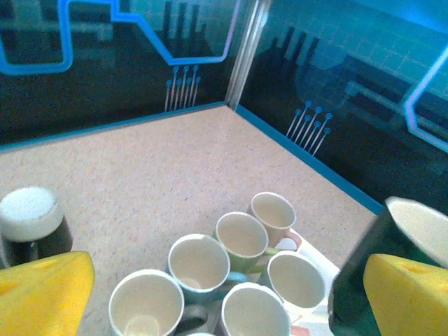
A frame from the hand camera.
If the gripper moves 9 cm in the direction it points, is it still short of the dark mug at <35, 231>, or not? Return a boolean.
True
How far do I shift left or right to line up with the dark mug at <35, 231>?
Left by 25 cm
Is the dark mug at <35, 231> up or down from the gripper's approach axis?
Down
